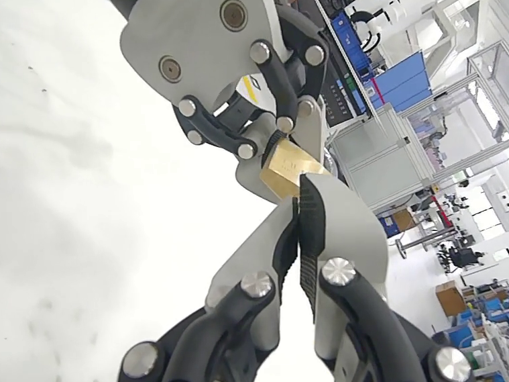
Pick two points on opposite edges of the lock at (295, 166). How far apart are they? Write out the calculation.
Actual size ≈ 2.6 cm
Endpoints: (274, 193), (307, 152)
Size in pixels = sqrt((307 - 274)^2 + (193 - 152)^2) = 53 px
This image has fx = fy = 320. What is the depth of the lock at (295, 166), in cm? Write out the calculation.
Distance from the camera = focal length * actual size / size in pixels = 320 * 2.6 / 53 = 15.7 cm
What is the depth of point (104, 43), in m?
0.365
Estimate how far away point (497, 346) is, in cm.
231.7
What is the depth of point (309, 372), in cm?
42.3
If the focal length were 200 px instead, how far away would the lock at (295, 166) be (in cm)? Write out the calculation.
Distance from the camera = focal length * actual size / size in pixels = 200 * 2.6 / 53 = 9.8 cm
